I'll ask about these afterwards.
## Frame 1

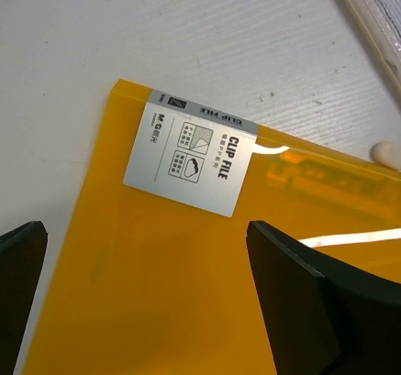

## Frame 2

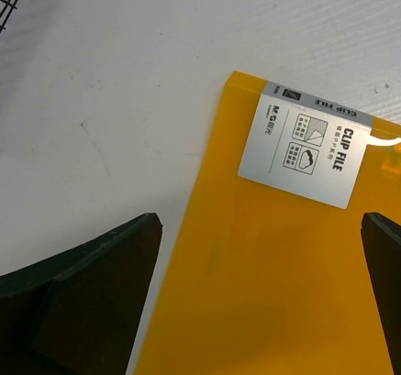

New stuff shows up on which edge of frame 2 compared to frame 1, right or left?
left
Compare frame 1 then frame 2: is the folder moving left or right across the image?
right
